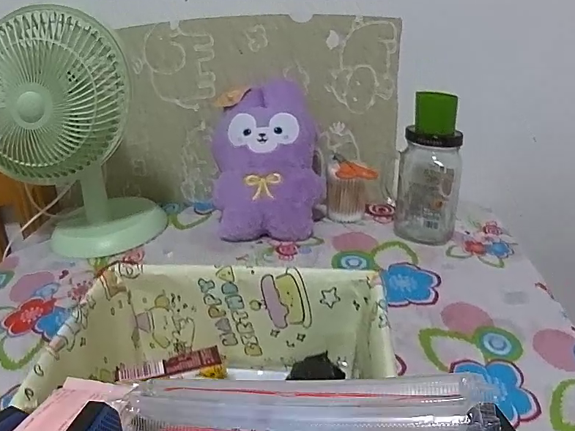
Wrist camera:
Side to side, the width of the purple plush toy at (x=267, y=170) is about 130 mm.
The purple plush toy at (x=267, y=170) sits 538 mm from the camera.
